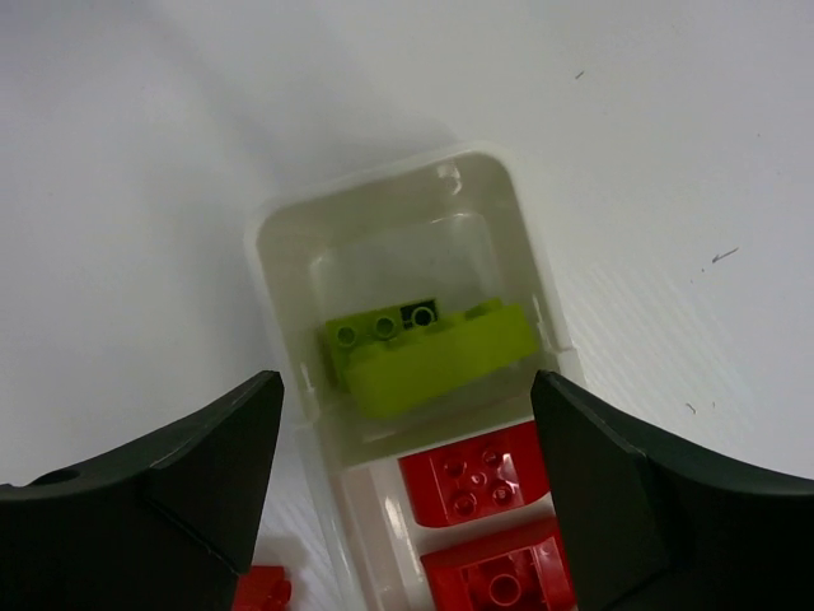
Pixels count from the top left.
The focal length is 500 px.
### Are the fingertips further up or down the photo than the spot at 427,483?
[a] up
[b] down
[a]

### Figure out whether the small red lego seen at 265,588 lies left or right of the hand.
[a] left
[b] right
[a]

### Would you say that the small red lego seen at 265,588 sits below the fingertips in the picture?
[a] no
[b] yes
[b]

